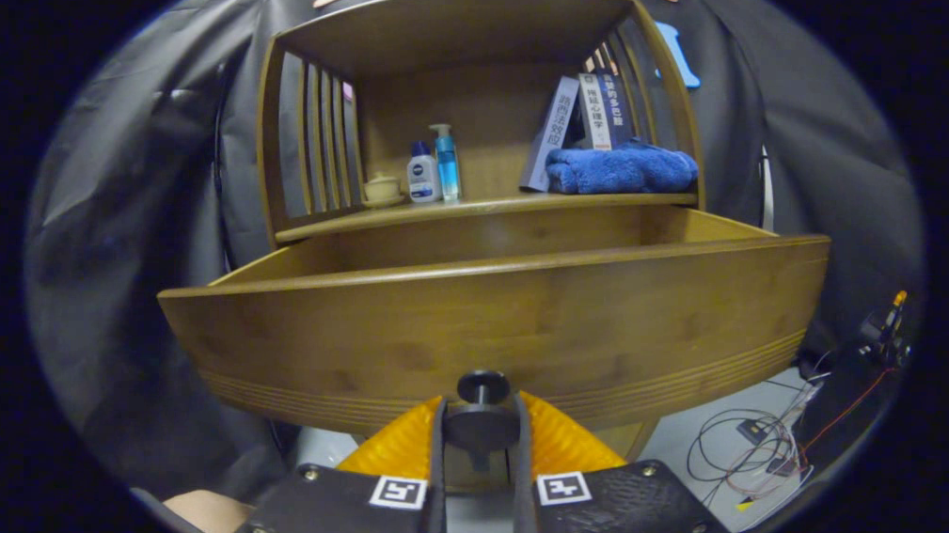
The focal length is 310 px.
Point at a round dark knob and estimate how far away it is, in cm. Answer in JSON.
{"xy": [481, 384], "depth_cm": 15.3}
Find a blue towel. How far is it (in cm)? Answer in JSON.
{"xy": [636, 167], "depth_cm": 28.8}
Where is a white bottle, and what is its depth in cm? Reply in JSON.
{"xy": [422, 165], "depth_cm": 55.2}
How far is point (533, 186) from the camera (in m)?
0.490
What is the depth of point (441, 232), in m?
0.430
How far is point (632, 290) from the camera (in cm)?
14.4
